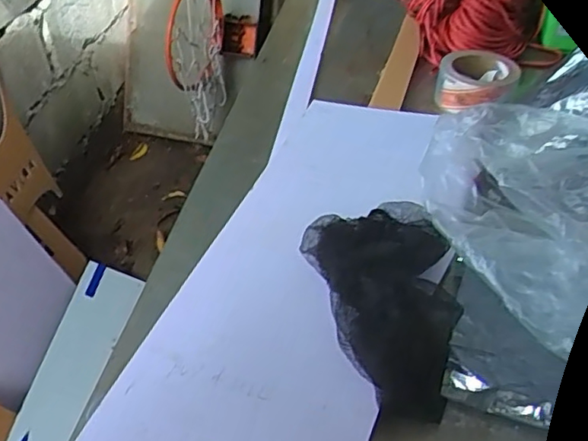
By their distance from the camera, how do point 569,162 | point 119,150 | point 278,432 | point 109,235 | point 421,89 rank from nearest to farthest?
point 278,432
point 569,162
point 421,89
point 109,235
point 119,150

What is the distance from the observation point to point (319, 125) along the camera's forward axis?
0.782 metres

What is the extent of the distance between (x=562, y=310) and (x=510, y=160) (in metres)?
0.144

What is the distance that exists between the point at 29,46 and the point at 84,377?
0.826m

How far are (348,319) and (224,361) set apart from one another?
106 mm

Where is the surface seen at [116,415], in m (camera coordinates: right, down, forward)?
(-0.134, 0.147, 0.454)

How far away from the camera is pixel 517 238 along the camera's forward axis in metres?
0.533

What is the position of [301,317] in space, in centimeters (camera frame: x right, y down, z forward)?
(0.6, 8.2, 50.8)

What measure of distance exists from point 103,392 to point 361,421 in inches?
8.21

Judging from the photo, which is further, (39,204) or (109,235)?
(109,235)

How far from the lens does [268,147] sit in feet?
2.443

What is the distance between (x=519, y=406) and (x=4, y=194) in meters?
1.301

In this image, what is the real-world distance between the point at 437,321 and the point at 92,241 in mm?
1384

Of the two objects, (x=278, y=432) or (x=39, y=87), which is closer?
(x=278, y=432)

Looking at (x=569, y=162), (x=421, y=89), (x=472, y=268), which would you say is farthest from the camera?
(x=421, y=89)

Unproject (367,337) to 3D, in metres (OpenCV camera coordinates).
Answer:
(0.058, 0.092, 0.477)

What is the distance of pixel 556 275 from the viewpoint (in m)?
0.509

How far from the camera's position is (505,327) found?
1.652 feet

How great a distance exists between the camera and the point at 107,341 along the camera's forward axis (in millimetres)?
1408

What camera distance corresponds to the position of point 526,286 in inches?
19.45

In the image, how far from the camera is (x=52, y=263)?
1427 millimetres

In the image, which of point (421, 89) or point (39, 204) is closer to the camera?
point (421, 89)

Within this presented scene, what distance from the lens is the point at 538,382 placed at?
0.450 m
